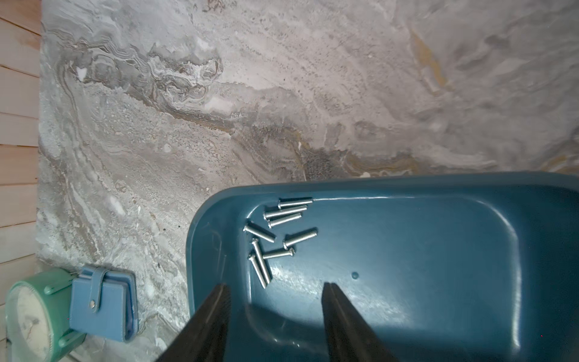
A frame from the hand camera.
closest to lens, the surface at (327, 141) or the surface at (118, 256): surface at (327, 141)
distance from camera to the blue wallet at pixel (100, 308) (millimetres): 275
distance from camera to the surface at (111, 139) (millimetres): 275
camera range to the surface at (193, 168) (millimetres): 233
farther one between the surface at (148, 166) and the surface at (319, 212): surface at (148, 166)
